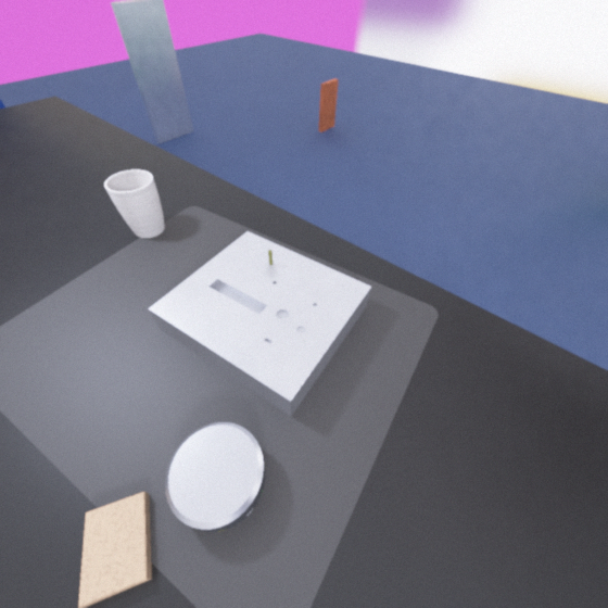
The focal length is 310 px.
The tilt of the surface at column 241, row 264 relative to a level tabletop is 0°.
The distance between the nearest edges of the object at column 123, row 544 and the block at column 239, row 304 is 0.132 m.
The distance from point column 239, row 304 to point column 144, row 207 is 0.248 m.
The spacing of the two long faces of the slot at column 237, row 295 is 0.017 m.
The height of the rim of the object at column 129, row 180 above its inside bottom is 0.087 m.
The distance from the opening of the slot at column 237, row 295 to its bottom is 0.012 m.
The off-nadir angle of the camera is 40°.
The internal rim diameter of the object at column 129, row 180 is 0.064 m.
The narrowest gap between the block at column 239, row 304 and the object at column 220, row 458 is 0.043 m.
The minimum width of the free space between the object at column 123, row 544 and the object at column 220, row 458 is 0.023 m.
